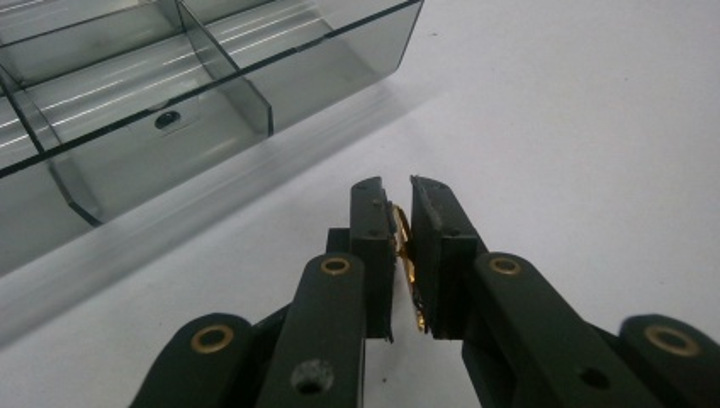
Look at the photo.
depth reading for the point at column 12, row 126 = 121 millimetres
the point at column 124, row 191 camera depth = 103 millimetres
distance camera to the point at column 343, row 184 = 138 millimetres
the point at column 569, row 124 camera depth = 169 millimetres
